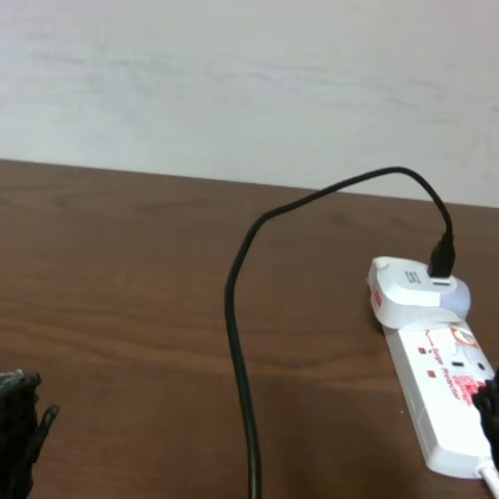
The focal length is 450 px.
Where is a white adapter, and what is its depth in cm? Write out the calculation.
Location: (419, 302)
Endpoints: (402, 387), (488, 362)
Apparent size = sqrt((488 - 402)^2 + (387 - 362)^2) = 90 px
Physical size ≈ 6.7 cm
Distance = focal length * physical size / apparent size = 450 * 6.7 / 90 = 33.5 cm
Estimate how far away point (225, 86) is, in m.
0.567
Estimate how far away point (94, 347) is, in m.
0.336
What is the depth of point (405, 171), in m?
0.592
